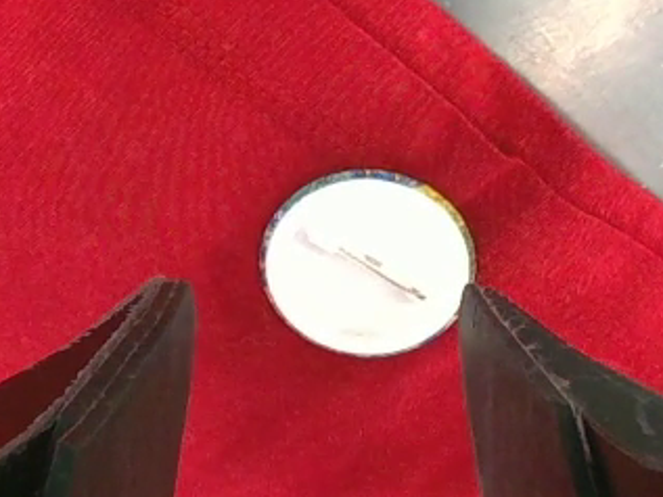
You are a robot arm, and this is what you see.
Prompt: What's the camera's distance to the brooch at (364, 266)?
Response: 167 mm

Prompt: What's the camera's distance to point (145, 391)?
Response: 113 mm

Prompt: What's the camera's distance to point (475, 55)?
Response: 151 mm

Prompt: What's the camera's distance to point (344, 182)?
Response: 158 mm

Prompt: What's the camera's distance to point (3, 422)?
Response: 84 mm

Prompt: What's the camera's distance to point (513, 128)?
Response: 156 mm

